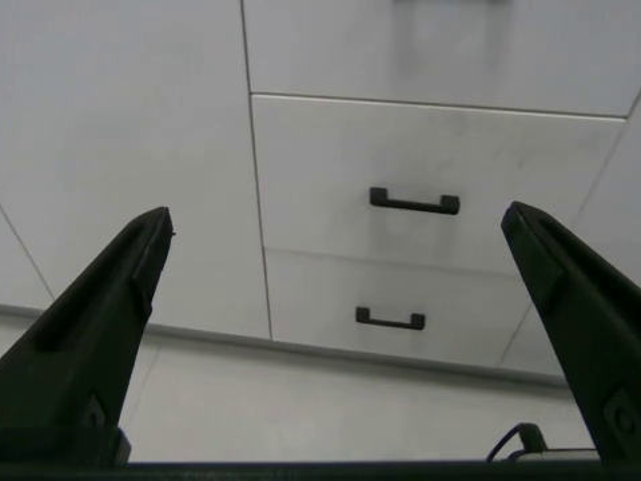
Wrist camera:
Prompt: Tell which is farther away: the spot at (393, 266) or the spot at (369, 397).
Response: the spot at (369, 397)

Prompt: Which is closest to the camera between the spot at (361, 233) and the spot at (295, 452)?
Response: the spot at (361, 233)

Prompt: Which of the two, the spot at (258, 159) or the spot at (263, 309), is further from the camera?
Response: the spot at (263, 309)

Prompt: How far away does the spot at (35, 27) sit from the point where this was shot?
Response: 43.3 centimeters

